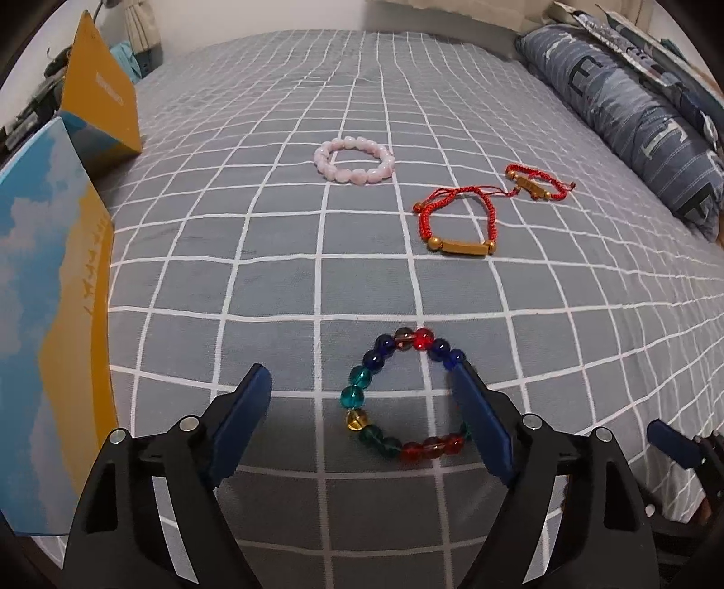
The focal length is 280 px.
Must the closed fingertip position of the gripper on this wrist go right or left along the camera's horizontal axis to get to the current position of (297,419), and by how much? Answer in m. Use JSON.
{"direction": "left", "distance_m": 0.026}

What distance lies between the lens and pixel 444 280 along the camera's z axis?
145mm

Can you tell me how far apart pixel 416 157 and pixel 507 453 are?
9.16 inches

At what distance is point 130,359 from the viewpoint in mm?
113

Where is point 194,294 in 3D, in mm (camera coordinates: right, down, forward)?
(-92, -2, 136)

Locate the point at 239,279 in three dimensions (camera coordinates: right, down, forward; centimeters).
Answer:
(-6.6, -1.0, 14.3)

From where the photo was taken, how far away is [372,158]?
216mm

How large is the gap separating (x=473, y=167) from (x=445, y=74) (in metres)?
0.508

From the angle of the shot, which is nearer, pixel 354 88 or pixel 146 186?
pixel 146 186

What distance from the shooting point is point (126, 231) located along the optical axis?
0.161 metres

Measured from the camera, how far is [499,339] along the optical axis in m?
0.129

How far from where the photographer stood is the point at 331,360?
123 mm

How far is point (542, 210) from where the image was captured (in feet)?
0.634

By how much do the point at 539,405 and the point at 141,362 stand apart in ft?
0.682

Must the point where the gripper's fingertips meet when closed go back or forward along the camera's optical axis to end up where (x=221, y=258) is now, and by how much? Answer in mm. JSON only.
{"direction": "forward", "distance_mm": 19}

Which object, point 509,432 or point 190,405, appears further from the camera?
point 190,405

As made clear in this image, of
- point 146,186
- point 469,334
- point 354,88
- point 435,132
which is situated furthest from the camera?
point 354,88

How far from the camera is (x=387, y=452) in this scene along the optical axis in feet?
0.336

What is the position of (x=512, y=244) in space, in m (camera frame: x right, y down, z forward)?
(0.103, -0.035, 0.165)

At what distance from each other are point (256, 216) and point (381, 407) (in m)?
0.138

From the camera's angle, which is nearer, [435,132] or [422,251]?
[422,251]

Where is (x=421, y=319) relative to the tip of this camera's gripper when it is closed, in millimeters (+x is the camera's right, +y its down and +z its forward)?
(30, -24, 3)

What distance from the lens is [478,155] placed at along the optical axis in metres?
0.239

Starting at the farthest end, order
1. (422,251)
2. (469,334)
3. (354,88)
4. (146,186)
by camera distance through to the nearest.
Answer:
(354,88)
(146,186)
(422,251)
(469,334)

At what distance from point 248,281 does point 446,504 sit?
147mm

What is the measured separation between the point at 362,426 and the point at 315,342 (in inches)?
1.72

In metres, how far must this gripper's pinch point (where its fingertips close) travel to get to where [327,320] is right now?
0.028
